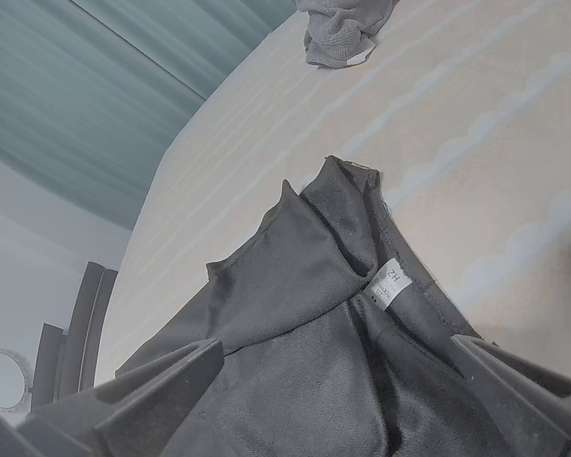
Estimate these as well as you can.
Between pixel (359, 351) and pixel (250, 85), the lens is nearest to pixel (359, 351).
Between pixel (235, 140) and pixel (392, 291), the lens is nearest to pixel (392, 291).
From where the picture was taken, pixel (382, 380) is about 104 mm away.
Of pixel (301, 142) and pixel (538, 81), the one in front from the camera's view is pixel (538, 81).
